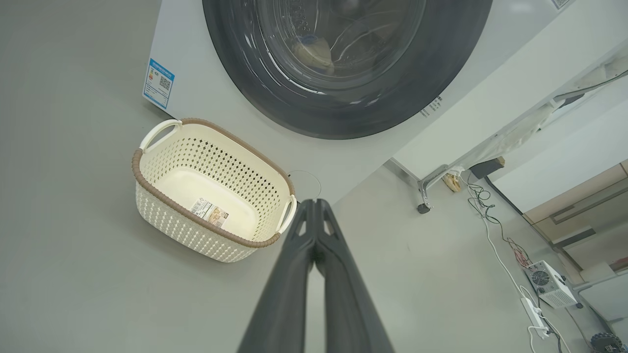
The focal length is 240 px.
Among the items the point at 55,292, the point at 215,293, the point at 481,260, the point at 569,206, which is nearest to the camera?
the point at 55,292

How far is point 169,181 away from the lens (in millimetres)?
532

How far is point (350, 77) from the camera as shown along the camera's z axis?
494 mm

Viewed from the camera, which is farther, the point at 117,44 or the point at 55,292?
the point at 117,44

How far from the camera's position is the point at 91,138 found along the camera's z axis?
1.616 ft

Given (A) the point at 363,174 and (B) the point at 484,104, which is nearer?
(A) the point at 363,174

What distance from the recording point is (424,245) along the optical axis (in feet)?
3.595

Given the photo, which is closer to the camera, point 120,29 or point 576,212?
point 120,29

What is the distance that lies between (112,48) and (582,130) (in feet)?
14.425

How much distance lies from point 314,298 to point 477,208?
7.033 ft

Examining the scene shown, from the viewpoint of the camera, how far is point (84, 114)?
1.682ft

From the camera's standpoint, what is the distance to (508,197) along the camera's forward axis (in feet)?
11.465

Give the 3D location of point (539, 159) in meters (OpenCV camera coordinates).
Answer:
(2.993, -0.167, 3.103)

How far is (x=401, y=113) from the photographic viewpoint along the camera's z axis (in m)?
0.466

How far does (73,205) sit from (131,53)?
0.550 metres

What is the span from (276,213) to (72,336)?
36.5 cm

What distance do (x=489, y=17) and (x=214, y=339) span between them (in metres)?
0.709

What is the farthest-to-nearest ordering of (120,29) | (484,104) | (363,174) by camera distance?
(484,104), (120,29), (363,174)

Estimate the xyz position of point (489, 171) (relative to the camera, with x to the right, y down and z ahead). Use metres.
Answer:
(2.294, 0.005, 3.113)

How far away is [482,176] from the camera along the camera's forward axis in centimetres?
317.6

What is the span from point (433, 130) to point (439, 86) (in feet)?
2.811

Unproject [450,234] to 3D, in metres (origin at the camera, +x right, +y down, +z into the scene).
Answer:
(0.779, 0.359, 1.367)

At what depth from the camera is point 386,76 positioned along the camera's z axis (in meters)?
0.463
